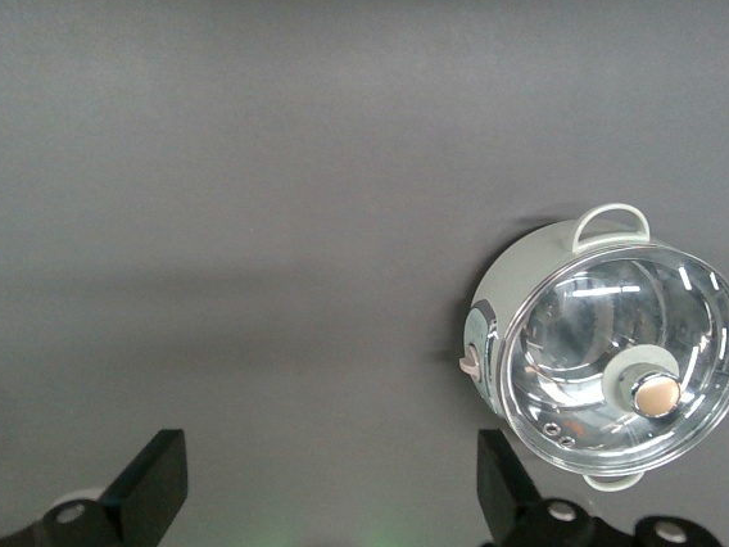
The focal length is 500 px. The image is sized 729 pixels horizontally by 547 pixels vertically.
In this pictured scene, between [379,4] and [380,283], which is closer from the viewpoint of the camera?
[379,4]

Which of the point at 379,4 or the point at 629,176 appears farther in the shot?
the point at 629,176

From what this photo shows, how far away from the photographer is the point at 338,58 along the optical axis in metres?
0.519

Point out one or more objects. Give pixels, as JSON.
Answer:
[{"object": "glass lid", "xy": [608, 361]}]

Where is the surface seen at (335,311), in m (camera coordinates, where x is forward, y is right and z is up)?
(0.595, -0.035, -0.045)

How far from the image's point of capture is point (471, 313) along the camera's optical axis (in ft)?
1.786

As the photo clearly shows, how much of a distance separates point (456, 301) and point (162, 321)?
1.157ft

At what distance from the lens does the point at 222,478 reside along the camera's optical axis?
0.651 metres

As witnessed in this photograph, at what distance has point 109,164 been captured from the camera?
21.21 inches

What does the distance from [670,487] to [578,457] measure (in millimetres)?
306

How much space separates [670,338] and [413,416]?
304 mm

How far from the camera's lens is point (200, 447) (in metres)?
0.637

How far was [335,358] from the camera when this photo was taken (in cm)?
61.1

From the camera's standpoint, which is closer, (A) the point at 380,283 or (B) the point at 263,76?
(B) the point at 263,76

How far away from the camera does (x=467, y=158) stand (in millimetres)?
553

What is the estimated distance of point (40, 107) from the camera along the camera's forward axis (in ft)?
1.704

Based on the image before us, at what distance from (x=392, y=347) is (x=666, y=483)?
0.433 m

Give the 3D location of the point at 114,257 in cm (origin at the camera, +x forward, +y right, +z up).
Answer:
(56.6, -28.9, 1.9)
